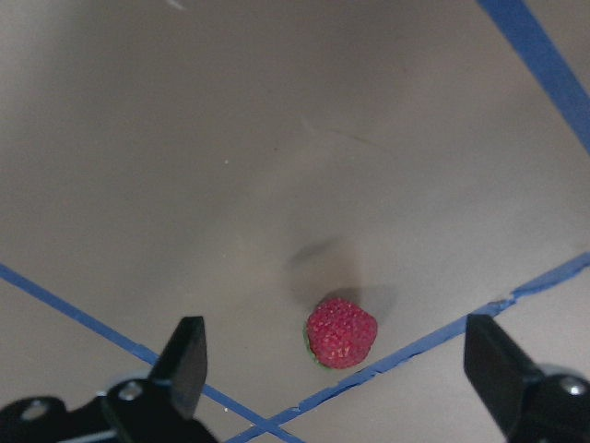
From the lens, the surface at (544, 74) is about 14.4 centimeters away.
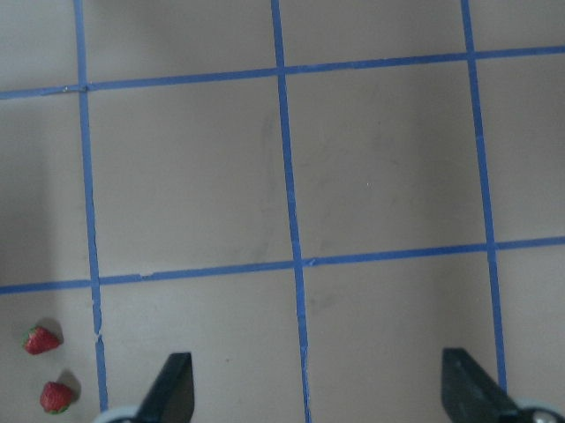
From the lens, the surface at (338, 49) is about 49.9 centimeters away.
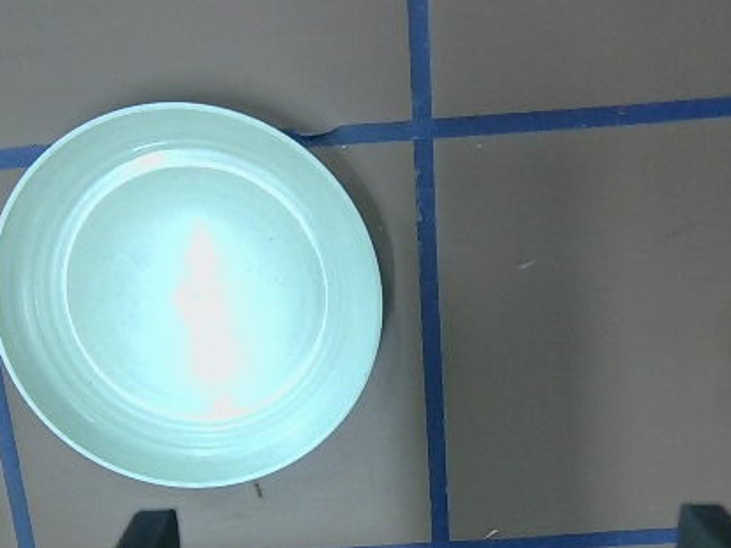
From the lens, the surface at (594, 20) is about 40.7 centimeters away.
